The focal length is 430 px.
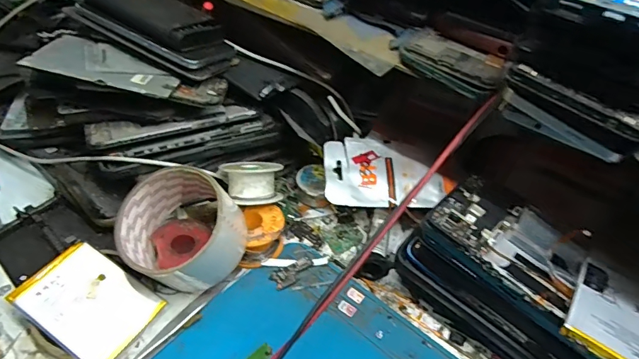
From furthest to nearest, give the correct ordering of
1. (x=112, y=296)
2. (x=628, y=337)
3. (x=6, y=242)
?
(x=6, y=242) > (x=112, y=296) > (x=628, y=337)

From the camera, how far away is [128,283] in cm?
29.7

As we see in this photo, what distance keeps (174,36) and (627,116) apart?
1.041 feet

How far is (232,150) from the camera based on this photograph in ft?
1.271

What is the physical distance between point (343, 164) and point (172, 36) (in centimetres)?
18.1

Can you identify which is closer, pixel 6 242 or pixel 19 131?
pixel 6 242

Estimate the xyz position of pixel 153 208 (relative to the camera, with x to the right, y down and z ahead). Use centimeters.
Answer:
(-13.3, 2.4, 33.4)

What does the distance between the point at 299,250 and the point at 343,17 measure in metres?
0.196

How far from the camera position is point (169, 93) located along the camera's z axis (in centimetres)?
35.0

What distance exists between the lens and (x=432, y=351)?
311 mm

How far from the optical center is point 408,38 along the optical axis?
333 millimetres

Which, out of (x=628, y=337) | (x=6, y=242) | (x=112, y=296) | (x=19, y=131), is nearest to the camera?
(x=628, y=337)

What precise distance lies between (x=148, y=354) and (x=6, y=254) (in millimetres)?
155

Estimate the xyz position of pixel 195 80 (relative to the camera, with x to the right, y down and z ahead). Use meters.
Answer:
(-0.108, -0.085, 0.374)

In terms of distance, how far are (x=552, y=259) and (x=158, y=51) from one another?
1.115ft

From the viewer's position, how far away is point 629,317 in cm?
25.8

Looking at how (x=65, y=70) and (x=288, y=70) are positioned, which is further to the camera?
(x=288, y=70)

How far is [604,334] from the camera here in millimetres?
247

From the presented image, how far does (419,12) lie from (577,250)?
7.94 inches

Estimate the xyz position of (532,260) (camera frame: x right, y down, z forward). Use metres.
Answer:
(0.136, 0.053, 0.285)

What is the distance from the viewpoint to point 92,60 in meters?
0.361

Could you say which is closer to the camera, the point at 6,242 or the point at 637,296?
the point at 637,296

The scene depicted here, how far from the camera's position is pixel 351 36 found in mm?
344
